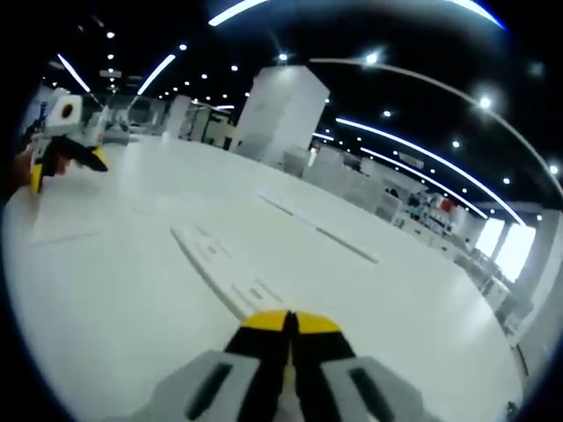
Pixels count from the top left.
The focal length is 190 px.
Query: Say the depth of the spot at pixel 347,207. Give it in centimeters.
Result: It's roughly 70.9 centimeters from the lens.
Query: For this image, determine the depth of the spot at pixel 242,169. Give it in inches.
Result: 27.5 inches.
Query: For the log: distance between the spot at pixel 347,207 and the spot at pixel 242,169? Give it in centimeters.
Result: I'd say 44.2 centimeters.
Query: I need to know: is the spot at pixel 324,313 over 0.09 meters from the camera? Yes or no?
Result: Yes.
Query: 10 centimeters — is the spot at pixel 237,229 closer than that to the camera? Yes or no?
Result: No.
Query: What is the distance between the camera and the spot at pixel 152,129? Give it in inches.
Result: It's roughly 152.4 inches from the lens.
